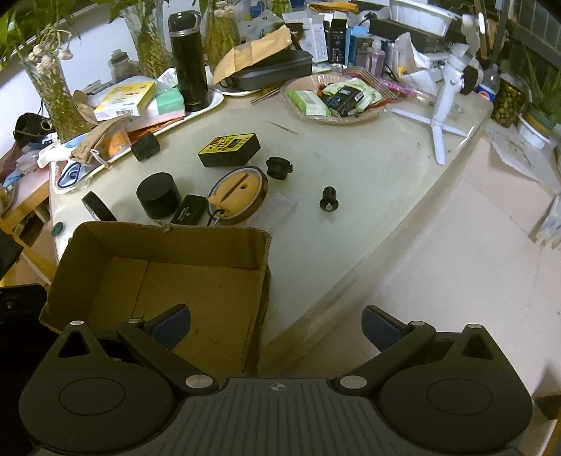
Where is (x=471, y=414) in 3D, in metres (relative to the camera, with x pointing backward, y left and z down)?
(-0.036, -0.043, 0.037)

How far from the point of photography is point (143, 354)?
0.065m

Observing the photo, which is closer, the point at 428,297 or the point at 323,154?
the point at 323,154

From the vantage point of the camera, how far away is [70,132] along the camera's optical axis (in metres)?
0.442

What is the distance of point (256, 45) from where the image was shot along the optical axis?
481 millimetres

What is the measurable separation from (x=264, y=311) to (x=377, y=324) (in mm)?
163

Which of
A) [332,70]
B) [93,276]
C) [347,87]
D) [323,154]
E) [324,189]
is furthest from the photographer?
[332,70]

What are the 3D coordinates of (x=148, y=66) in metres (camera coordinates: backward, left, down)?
(-0.477, 0.314, -0.434)

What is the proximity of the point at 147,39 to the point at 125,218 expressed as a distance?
449 millimetres

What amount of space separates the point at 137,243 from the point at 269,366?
0.665 ft

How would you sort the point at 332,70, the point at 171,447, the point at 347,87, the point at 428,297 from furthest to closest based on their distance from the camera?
the point at 428,297, the point at 332,70, the point at 347,87, the point at 171,447

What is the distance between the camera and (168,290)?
281 millimetres

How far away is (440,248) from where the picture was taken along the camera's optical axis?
2.772 ft

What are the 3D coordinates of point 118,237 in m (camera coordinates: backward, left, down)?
(-0.268, 0.186, -0.007)

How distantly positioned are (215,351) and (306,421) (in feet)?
0.736

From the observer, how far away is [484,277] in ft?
2.533

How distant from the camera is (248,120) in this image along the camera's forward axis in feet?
1.624

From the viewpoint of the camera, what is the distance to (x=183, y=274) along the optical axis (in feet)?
0.961

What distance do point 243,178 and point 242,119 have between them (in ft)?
0.790

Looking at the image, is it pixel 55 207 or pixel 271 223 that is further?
pixel 55 207

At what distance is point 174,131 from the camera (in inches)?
19.19

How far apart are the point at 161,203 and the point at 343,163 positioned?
287 mm

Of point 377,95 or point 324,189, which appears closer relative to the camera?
point 324,189
